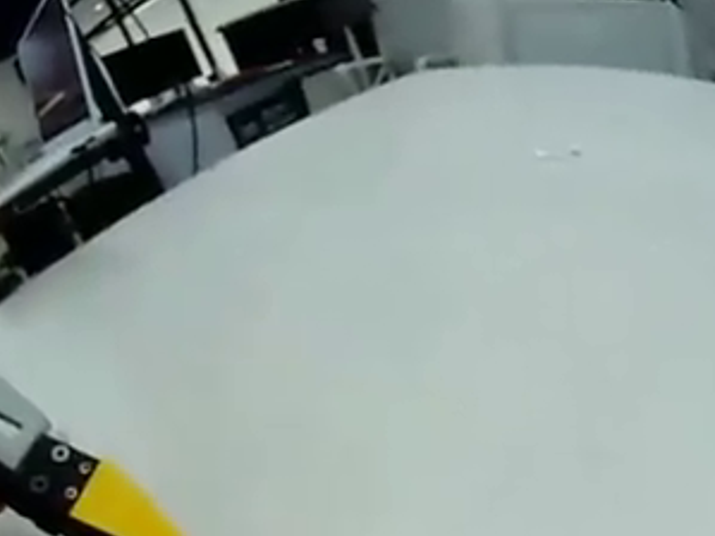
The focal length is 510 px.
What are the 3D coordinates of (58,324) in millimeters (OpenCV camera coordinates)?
(-243, 38, 362)

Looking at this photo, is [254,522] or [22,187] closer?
[254,522]

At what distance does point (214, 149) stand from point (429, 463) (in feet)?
6.857

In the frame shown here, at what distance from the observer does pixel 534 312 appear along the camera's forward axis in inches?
9.41

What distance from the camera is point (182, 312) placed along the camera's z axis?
1.039ft

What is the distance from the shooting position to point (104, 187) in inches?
94.69

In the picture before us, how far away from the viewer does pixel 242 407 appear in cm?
21.9

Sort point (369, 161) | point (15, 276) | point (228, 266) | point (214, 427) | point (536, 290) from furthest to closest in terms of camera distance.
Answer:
point (15, 276), point (369, 161), point (228, 266), point (536, 290), point (214, 427)

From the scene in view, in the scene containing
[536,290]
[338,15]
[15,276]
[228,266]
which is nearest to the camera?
[536,290]

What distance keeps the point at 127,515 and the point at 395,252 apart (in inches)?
9.28

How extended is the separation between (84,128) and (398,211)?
480 millimetres

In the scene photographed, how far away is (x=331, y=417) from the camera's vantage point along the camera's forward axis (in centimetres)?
20.3

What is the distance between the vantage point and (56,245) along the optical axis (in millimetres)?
3014

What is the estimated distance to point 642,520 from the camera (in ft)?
0.433

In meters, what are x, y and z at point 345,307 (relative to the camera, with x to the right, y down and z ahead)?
(-0.007, 0.022, 0.276)

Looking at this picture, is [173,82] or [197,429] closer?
[197,429]

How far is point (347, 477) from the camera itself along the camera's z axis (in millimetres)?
173

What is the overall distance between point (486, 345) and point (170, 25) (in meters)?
4.570

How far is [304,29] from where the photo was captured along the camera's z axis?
2817 mm

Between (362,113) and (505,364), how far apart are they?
1.997 ft

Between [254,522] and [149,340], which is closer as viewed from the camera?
[254,522]

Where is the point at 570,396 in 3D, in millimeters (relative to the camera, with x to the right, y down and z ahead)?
(87, 45, 187)

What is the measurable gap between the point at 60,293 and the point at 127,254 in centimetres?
7.6
